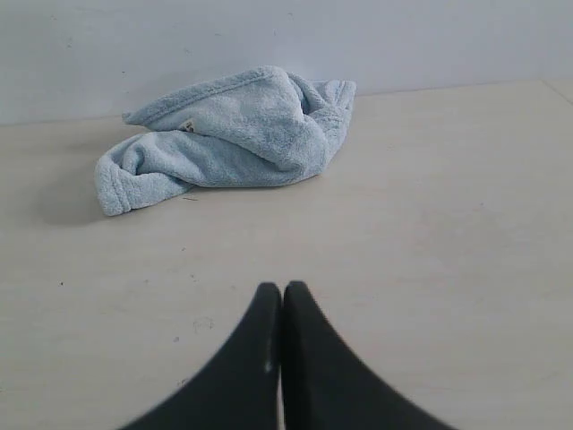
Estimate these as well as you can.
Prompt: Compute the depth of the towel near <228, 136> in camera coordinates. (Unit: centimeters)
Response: 47.6 cm

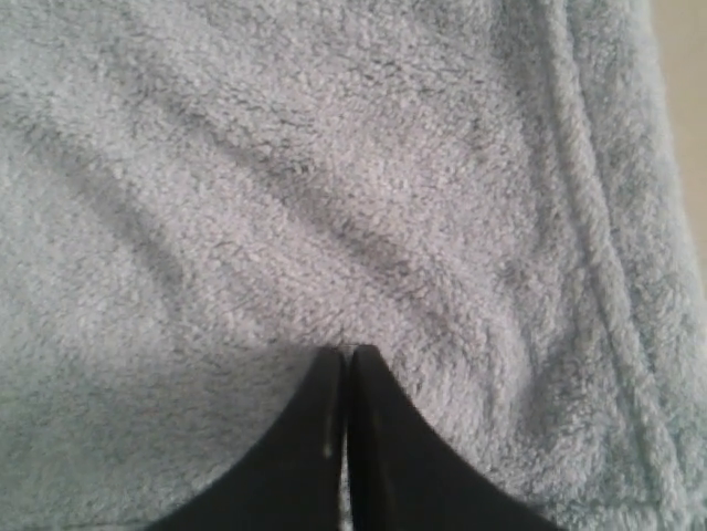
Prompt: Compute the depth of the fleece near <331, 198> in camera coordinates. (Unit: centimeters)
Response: 11.7 cm

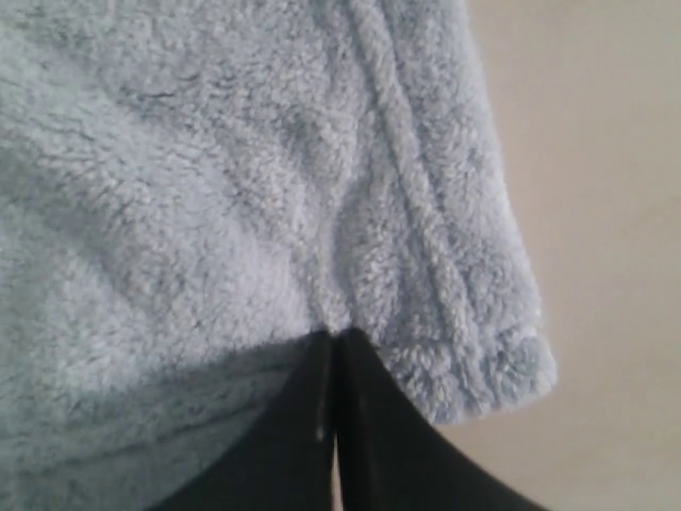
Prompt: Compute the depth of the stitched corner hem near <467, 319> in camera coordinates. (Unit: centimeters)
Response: 11.1 cm

